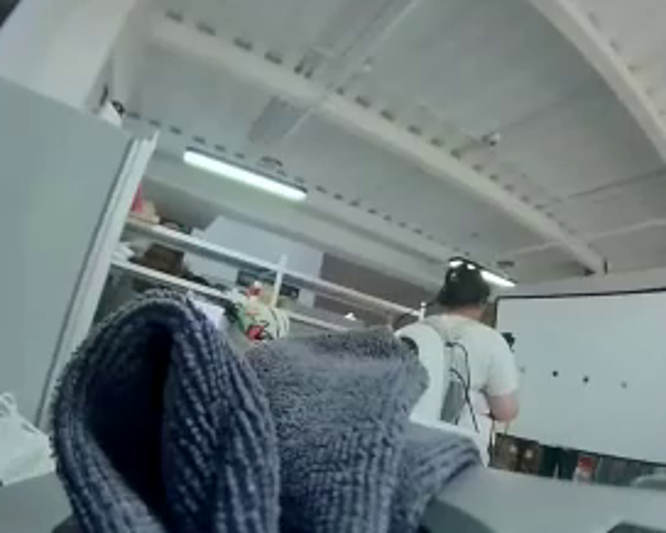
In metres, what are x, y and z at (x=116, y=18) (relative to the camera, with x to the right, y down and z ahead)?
(-0.948, -1.151, 1.290)

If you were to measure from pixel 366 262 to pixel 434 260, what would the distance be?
0.992 m

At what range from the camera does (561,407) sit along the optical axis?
2043 mm

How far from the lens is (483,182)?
3.345m

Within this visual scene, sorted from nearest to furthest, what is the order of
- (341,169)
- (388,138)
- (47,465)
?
(47,465) → (388,138) → (341,169)

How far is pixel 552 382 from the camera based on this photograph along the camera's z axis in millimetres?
2131

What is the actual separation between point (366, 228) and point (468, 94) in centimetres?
243.1

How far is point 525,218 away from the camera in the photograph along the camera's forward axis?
11.957ft

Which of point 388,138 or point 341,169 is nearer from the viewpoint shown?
point 388,138

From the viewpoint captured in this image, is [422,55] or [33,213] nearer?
[33,213]

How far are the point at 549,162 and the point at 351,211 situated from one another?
2272 mm

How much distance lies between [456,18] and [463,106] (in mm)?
778

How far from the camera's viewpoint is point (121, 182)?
784mm

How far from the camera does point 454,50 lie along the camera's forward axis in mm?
2043

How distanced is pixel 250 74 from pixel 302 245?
269.5 cm

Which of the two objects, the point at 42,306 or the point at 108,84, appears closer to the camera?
the point at 42,306

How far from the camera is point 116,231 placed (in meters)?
0.769

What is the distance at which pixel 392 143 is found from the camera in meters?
2.820

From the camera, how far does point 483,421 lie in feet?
4.497

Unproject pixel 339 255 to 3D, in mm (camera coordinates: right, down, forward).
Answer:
(86, -146, 4972)

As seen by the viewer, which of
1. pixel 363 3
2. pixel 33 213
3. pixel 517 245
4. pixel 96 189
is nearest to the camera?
pixel 33 213

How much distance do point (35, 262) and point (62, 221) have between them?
0.115 metres

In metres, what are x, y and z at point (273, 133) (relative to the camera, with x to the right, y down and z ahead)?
(-0.523, -1.223, 3.215)
